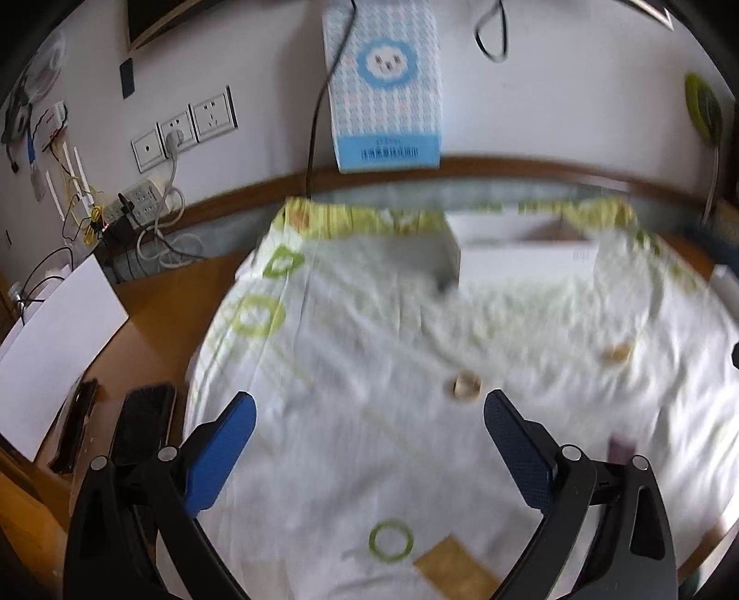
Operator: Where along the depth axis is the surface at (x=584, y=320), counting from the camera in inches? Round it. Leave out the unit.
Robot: 9
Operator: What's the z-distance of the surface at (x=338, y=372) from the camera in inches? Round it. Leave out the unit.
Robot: 9
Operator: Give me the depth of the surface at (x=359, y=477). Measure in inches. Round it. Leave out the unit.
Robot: 6
